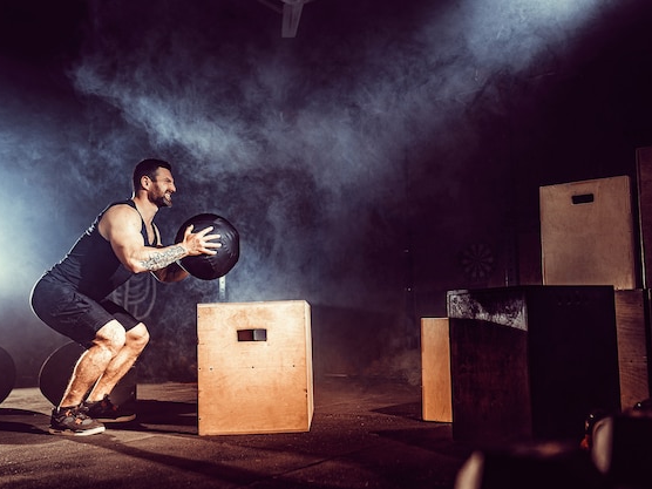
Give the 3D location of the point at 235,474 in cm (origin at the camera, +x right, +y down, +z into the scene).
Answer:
(-45, 114, 278)

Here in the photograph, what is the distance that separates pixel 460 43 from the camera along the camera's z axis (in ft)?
24.1

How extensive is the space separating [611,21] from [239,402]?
233 inches

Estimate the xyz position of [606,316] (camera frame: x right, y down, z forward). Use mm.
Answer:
(1578, 402, 3125)

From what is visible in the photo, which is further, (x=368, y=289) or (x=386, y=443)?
(x=368, y=289)

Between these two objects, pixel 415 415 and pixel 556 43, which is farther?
pixel 556 43

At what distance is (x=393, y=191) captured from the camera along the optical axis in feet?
25.1

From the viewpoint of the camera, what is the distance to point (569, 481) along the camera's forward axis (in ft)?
3.73

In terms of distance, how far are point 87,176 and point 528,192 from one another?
6589 mm

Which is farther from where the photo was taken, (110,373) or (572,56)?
(572,56)

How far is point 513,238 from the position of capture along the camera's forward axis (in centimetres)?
684

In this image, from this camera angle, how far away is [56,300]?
169 inches

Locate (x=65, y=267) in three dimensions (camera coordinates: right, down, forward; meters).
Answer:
(-2.08, 0.19, 4.49)

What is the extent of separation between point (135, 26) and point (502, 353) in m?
7.73

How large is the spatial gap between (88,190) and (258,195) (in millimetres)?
2810

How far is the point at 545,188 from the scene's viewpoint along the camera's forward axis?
3.98 metres

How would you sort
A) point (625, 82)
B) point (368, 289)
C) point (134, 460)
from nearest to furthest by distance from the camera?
point (134, 460), point (625, 82), point (368, 289)

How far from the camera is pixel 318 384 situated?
23.4ft

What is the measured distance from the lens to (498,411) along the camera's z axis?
3.04m

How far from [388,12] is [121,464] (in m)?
6.68

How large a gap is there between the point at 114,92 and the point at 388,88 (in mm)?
4323

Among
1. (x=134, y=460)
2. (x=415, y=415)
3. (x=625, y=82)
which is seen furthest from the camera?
(x=625, y=82)

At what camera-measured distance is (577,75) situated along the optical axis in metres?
6.61
